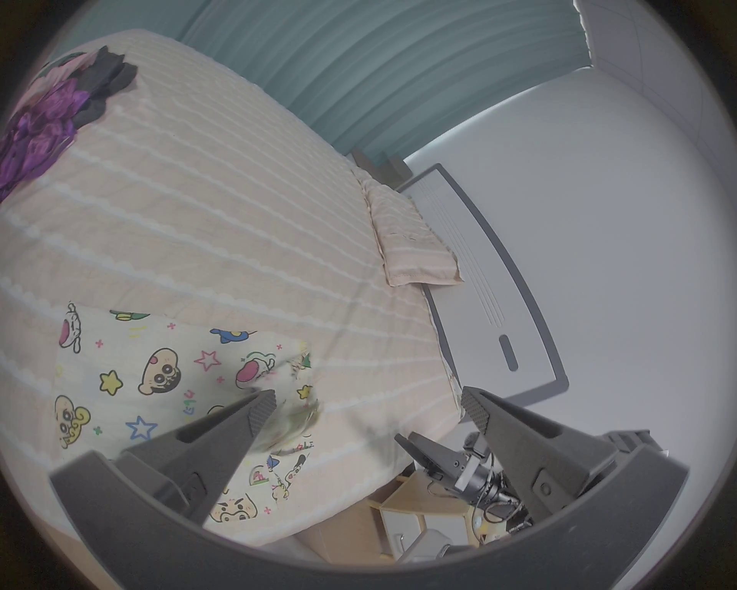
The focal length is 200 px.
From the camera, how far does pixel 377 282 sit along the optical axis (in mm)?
628

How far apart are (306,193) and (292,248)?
0.24 meters

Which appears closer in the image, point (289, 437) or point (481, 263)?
point (289, 437)

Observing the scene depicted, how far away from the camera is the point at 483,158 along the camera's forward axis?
3.274ft

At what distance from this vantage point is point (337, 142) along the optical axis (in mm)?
1250

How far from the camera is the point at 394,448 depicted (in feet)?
1.20

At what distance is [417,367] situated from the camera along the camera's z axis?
0.60 meters

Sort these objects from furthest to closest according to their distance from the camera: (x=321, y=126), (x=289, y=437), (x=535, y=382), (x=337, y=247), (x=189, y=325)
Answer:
(x=321, y=126), (x=535, y=382), (x=337, y=247), (x=289, y=437), (x=189, y=325)

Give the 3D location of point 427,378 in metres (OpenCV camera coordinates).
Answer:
(0.198, 0.277, 0.623)

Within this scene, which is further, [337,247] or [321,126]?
[321,126]

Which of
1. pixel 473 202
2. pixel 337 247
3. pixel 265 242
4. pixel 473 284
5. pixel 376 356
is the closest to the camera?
pixel 265 242

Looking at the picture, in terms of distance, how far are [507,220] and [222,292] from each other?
3.747 ft

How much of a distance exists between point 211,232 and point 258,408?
30.2 cm

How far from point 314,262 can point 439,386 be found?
60.9 centimetres

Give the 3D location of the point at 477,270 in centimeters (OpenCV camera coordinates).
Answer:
(51.9, -11.7, 87.0)

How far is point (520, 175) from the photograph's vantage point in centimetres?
83.1

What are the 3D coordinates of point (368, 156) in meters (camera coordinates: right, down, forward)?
(0.004, -1.136, 1.427)

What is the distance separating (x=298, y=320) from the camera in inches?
12.96

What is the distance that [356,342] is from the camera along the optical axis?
0.42m

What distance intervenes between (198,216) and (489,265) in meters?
1.03

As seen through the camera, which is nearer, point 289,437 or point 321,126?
point 289,437

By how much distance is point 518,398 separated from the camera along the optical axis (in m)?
0.61

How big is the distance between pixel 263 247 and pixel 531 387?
0.97 m
